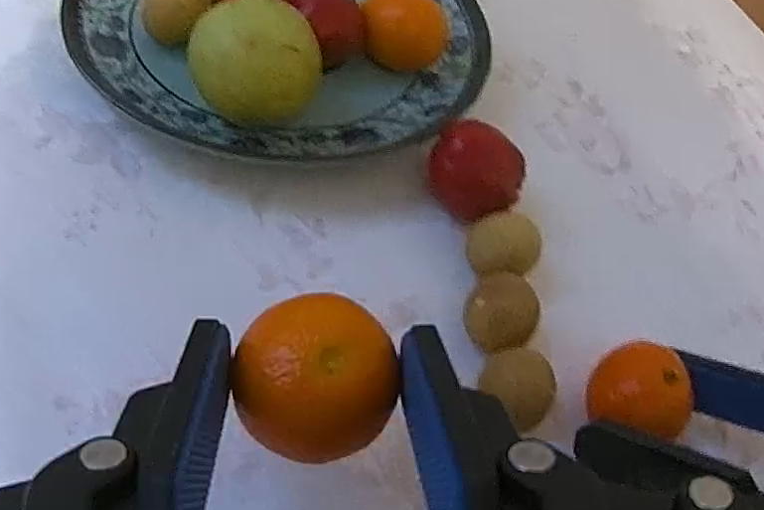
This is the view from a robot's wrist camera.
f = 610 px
How wide does the hand have to open to take the red fruit @ 475,169? Reply in plain English.
My estimate is 0.032 meters.
Depth of the blue-patterned plate @ 365,110 from the viewer? Reply in plain English.
The blue-patterned plate @ 365,110 sits about 0.225 meters away.
hey which is further back, the red fruit @ 475,169 or the orange @ 315,375
Reply in plain English.
The red fruit is more distant.
